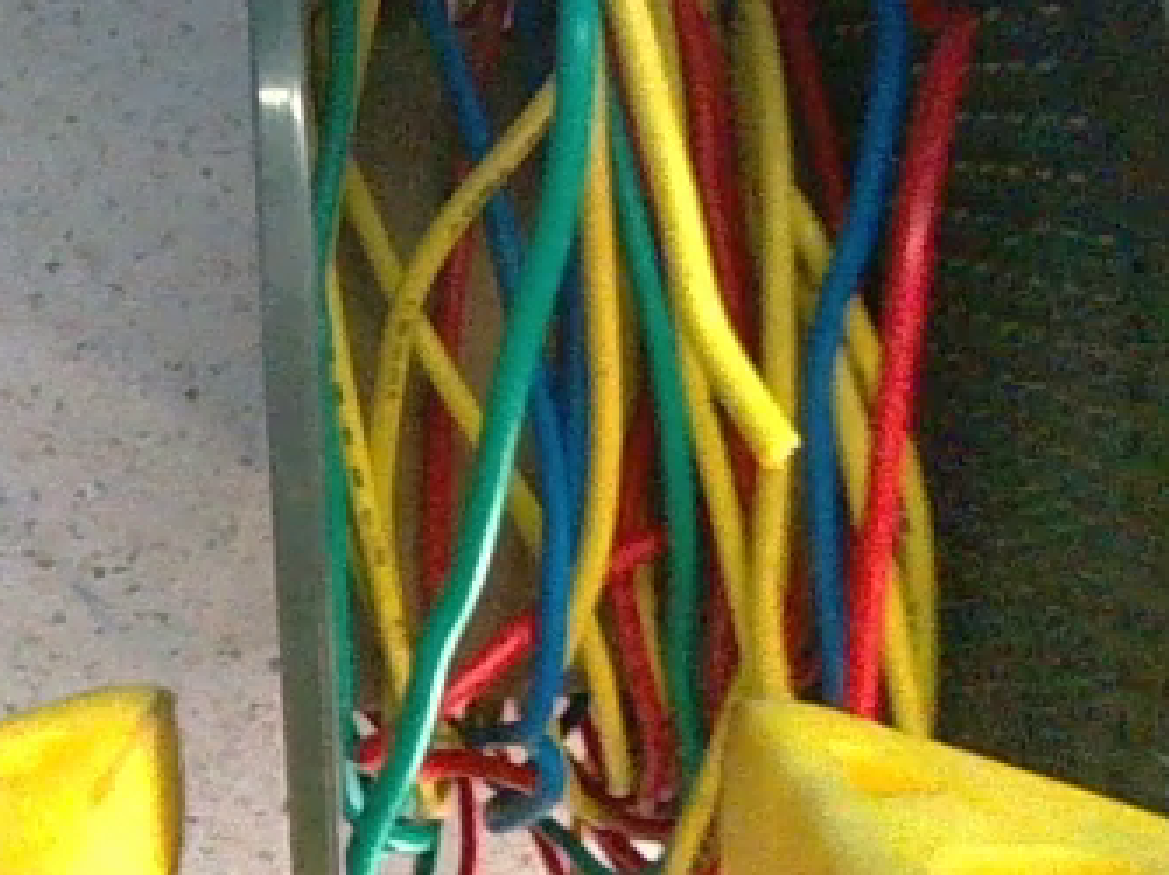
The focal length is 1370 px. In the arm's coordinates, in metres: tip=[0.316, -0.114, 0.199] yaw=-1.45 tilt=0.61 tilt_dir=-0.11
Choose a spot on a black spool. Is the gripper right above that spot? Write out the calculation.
Black spool: pixel (1048, 134)
Going straight down, the gripper lands at: (304, 549)
Offset right in the picture: about 0.051 m
Offset up in the picture: about 0.047 m
Picture right, in the arm's axes = (cos(yaw), sin(yaw)) = (cos(-1.45), sin(-1.45)) = (0.121, -0.993)
Picture up, in the arm's axes = (-sin(yaw), cos(yaw)) = (0.993, 0.121)
Move = offset right * picture right + offset up * picture up = 0.051 * (0.121, -0.993) + 0.047 * (0.993, 0.121) = (0.053, -0.045) m
Goal = tip + move = (0.316, -0.114) + (0.053, -0.045) = (0.369, -0.159) m
Distance to move = sqrt(0.053^2 + (-0.045)^2) = 0.070 m
Lined up (within 0.02 m)? 0.070 >= 0.02, so no
